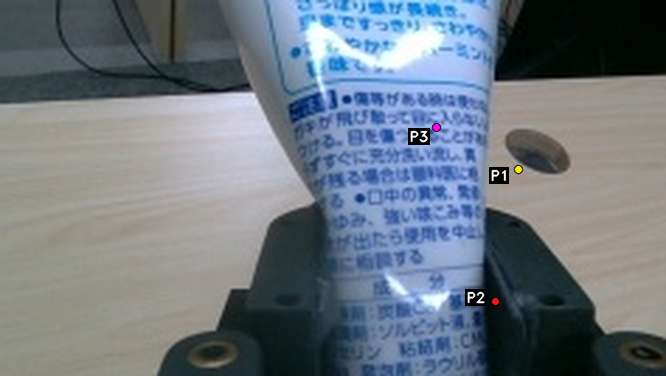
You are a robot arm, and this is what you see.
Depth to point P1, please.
Approx. 415 mm

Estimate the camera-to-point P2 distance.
Approx. 83 mm

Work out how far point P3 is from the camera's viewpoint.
Approx. 90 mm

